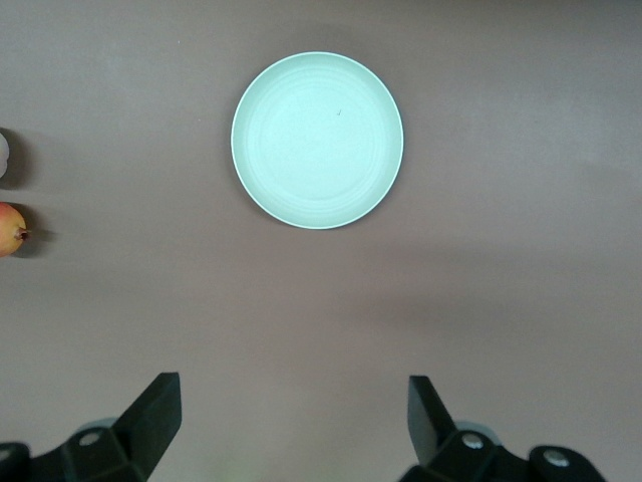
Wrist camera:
Query: Quick one: depth of the surface at (270, 96)? Measure in millimetres. A rough figure will do. Reply in plain English.
Result: Roughly 507 mm from the viewpoint.
Query: How much further from the lens than the surface at (69, 461) is the surface at (130, 162)? Measure in millimetres. A rough figure will do. Reply in plain English.
Result: About 428 mm.
Query: Estimate how far from the lens the surface at (365, 199) is. Measure in millimetres. A rough figure will do. Reply in plain English.
Result: Around 537 mm.
Query: Can you tell how far the surface at (296, 184) is from the camera? Measure in millimetres. A rough figure will do. Reply in plain English.
Result: 536 mm or so.
Query: how far away is the surface at (293, 259) from the camera in this shot
Measure in millimetres. A rough figure will do. Reply in plain English.
Result: That's 565 mm.
Query: Depth to the surface at (577, 81), please. Measure in millimetres. A rough figure will do. Reply in plain English.
Result: Somewhere near 529 mm.
